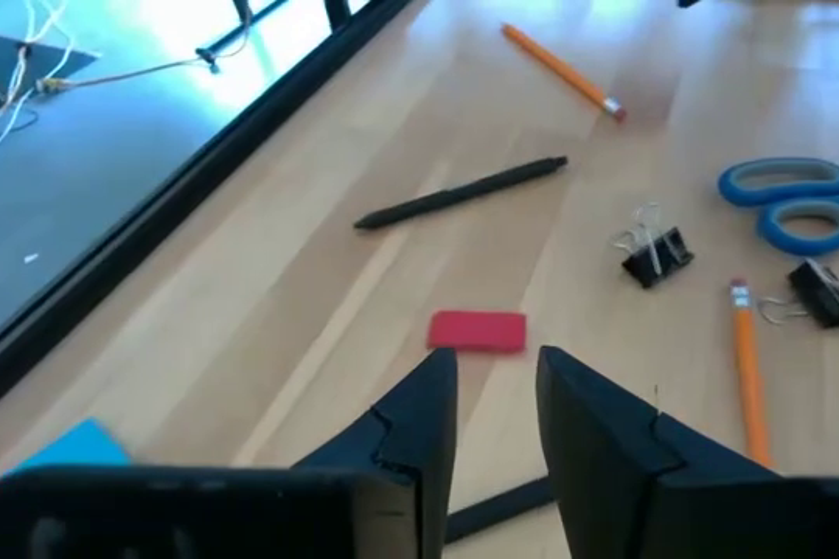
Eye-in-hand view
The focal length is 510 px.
Q1. Advance the TCP 0.033 m along its approach direction: would it remain short of the black pen at (488, 508)? (yes/no)
A1. Yes.

Q2. Does the robot need to move its hand up or down, as its camera sees things, to point at the black pen at (488, 508)?
A2. Down.

